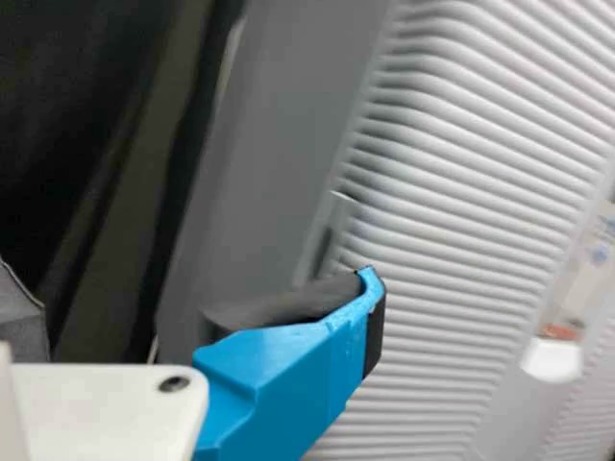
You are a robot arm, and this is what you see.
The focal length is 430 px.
Comparing pixel x=504, y=138 and pixel x=565, y=290, the smaller distance from the camera belongs to pixel x=504, y=138.
Looking at pixel x=483, y=14 and pixel x=467, y=279, the camera sits closer to pixel x=483, y=14.
Seen from the camera, pixel x=381, y=239 lies at a depth of 18.9 centimeters.
Pixel x=483, y=14 and pixel x=467, y=279 are 11.7 centimeters apart.
Relative to the camera, pixel x=467, y=274 sits at a depth of 21.1 centimeters.
